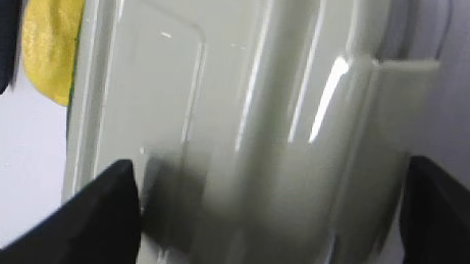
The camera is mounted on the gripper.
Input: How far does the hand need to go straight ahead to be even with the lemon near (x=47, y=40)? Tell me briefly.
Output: Roughly 0.095 m.
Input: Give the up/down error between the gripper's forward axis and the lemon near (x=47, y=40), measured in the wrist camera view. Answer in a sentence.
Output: Go 0.007 m up.
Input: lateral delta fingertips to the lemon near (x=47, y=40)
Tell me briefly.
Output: About 0.087 m left, I think.
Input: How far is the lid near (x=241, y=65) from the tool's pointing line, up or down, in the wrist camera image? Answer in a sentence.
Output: Jog 0.041 m up.
